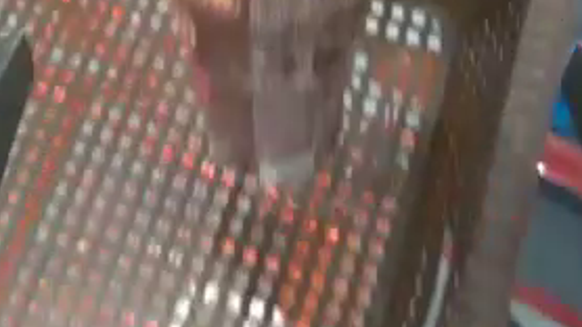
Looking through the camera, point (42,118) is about 36.0 centimeters away.
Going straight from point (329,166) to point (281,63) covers 17.8 centimeters.
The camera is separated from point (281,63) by 17.8 centimeters.
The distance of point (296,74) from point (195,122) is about 18.0 centimeters.
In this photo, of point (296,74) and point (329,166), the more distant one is point (329,166).
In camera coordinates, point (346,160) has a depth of 35.4 centimeters.
